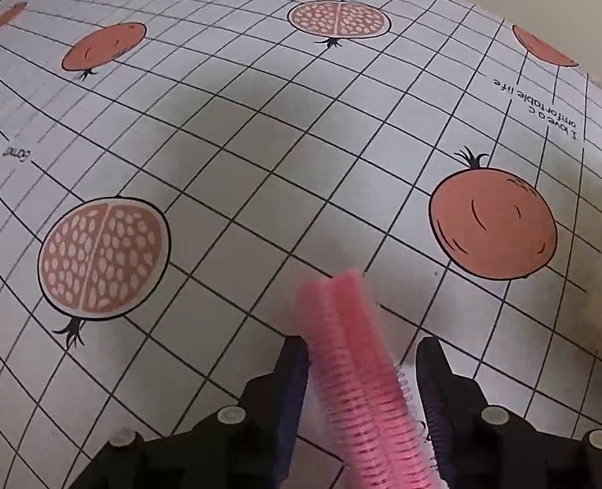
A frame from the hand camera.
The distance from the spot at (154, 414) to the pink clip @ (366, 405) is 7.8 cm.
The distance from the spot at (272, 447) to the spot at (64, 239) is 13.9 cm.
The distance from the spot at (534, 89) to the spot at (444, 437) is 23.6 cm.
